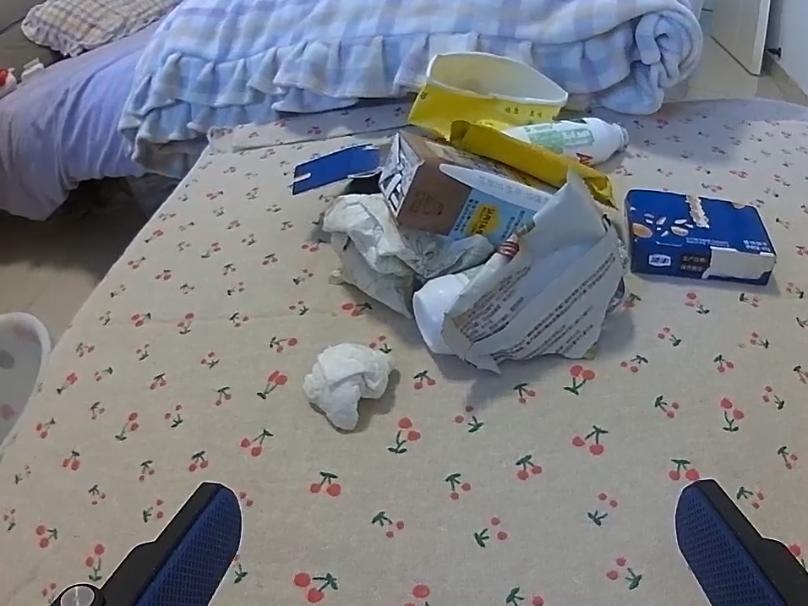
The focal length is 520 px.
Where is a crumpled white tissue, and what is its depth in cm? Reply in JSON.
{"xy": [346, 383], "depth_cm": 22.6}
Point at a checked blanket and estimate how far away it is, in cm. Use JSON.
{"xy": [373, 23], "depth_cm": 42.0}
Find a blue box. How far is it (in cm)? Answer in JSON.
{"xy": [700, 247], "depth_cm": 27.6}
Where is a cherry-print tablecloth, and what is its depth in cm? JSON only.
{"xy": [543, 546], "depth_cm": 18.6}
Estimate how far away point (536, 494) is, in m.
0.203
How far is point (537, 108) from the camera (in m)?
0.406
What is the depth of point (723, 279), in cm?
28.8
